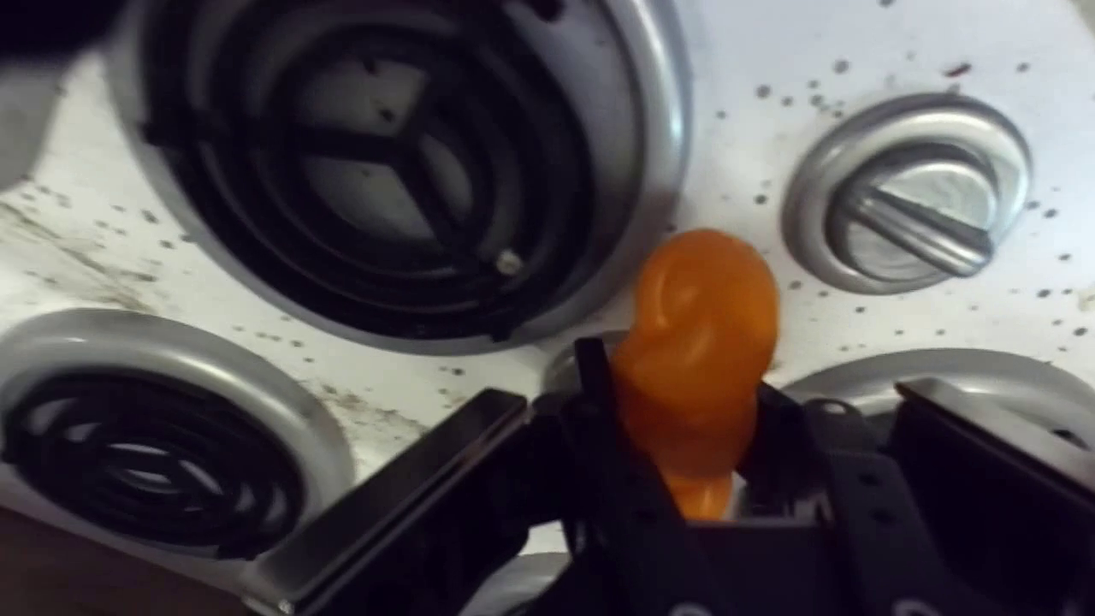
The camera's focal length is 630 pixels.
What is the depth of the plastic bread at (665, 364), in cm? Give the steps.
Actual size ≈ 3.3 cm
Edges: (613, 351), (756, 388)
Size in the image = √((756 − 613)² + (388 − 351)²) = 148 px
Distance from the camera = focal length × actual size / size in the image = 630 × 3.3 / 148 = 14.0 cm
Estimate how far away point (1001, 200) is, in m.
0.147
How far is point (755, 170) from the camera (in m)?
0.154
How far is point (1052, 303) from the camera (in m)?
0.172
